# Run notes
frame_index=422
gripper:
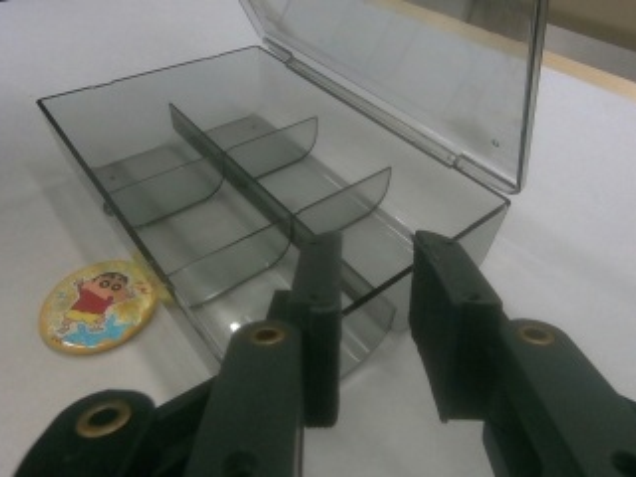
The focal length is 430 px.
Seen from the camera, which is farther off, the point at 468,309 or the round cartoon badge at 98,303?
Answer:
The round cartoon badge at 98,303.
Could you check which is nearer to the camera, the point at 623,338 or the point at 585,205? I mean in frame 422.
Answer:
The point at 623,338.
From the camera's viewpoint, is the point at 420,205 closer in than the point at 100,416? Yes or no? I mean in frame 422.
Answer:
No.
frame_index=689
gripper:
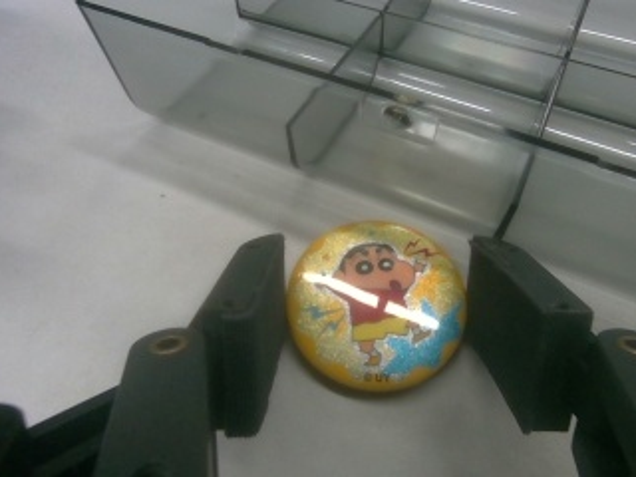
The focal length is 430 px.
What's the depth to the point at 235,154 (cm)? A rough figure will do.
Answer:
14 cm.
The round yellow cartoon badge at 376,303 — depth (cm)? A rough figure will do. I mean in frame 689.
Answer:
9 cm.
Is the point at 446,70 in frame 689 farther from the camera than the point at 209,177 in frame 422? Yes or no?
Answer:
No.
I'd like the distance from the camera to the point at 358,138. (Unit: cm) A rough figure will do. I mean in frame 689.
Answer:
10 cm.
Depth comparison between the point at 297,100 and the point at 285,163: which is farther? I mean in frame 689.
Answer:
The point at 285,163.
